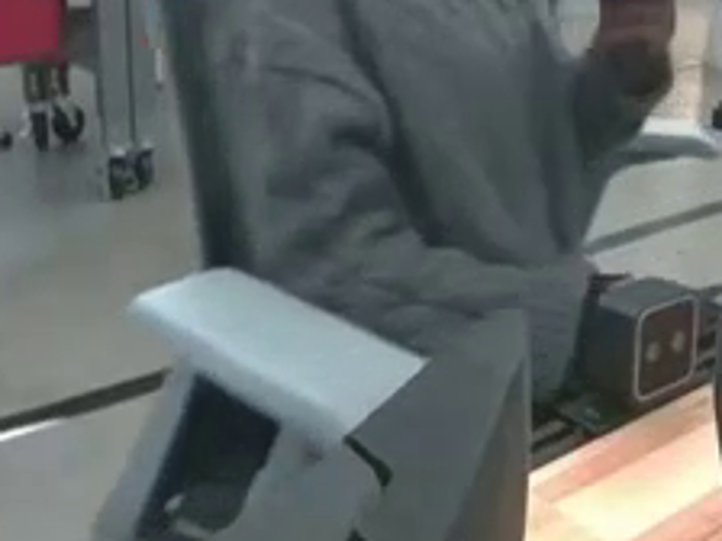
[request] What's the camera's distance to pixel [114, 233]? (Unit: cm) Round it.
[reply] Around 289 cm
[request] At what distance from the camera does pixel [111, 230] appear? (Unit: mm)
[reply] Around 2918 mm
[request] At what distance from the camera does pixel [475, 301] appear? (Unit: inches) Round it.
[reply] Around 22 in
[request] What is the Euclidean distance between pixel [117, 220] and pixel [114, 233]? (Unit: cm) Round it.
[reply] Around 8 cm
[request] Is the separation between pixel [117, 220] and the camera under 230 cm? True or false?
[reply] False
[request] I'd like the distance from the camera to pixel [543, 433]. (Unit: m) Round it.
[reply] Around 0.46 m
